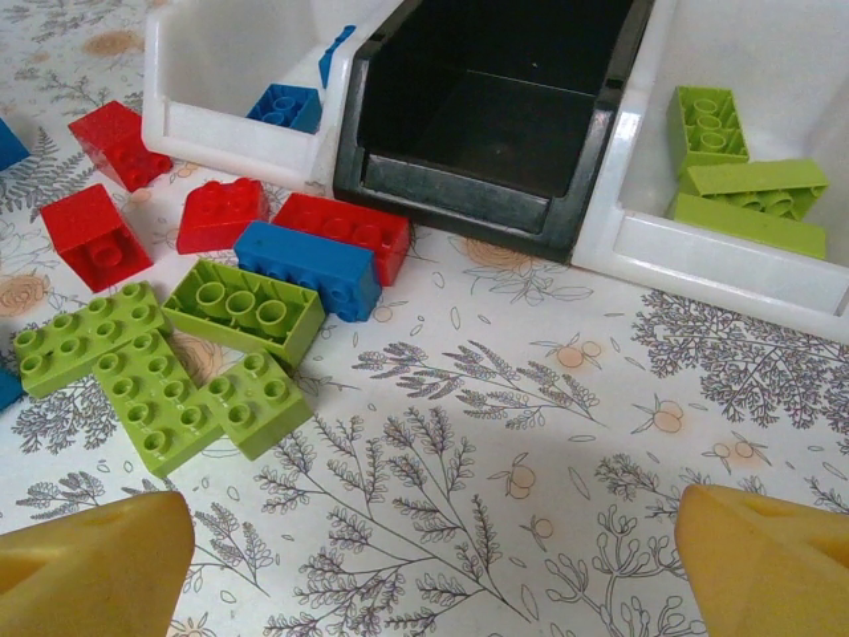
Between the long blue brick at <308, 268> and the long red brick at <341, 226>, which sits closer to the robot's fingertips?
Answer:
the long blue brick
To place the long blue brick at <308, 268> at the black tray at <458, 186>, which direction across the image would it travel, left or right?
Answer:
right
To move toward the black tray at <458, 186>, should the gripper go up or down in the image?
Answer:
up
